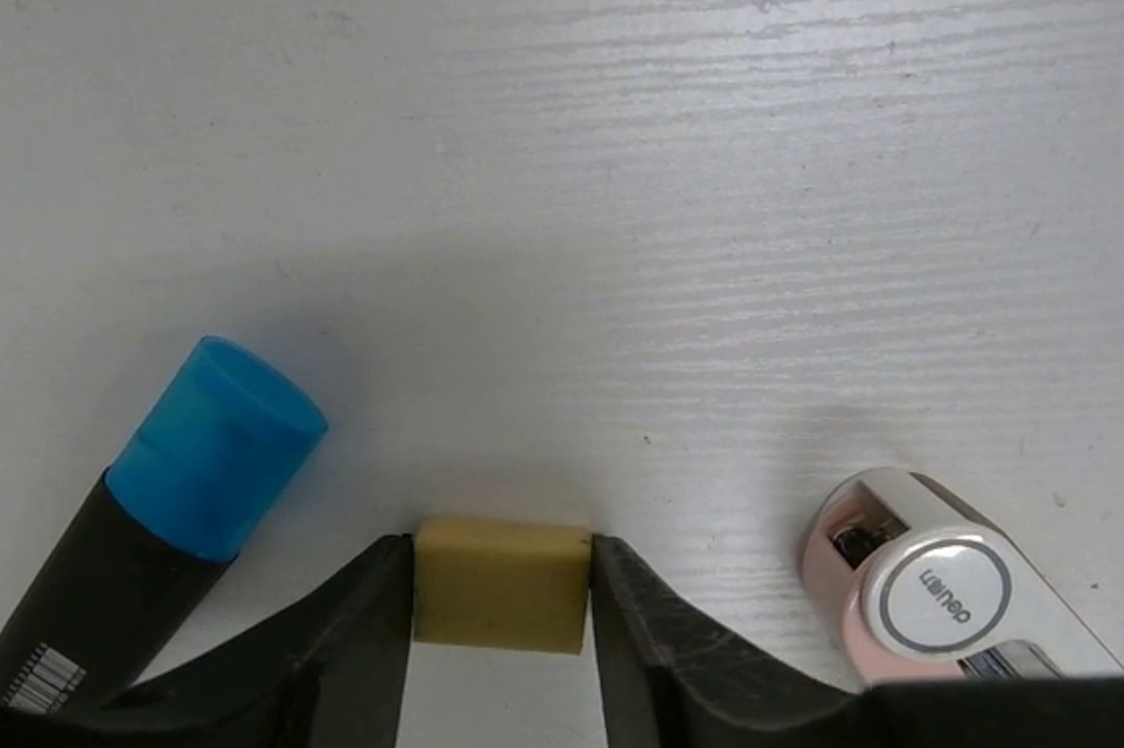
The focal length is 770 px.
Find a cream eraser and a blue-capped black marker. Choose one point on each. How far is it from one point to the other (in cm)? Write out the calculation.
Cream eraser: pixel (499, 585), depth ≈ 14.0 cm
Blue-capped black marker: pixel (211, 449), depth ≈ 12.8 cm
Difference across the image ≈ 5.3 cm
Depth difference = 14.0 − 12.8 = 1.2 cm
Total distance = √(difference across the image² + depth difference²) = √(5.3² + 1.2²) = 5.4 cm
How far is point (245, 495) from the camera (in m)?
0.13
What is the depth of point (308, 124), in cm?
12.7
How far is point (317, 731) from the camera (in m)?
0.08
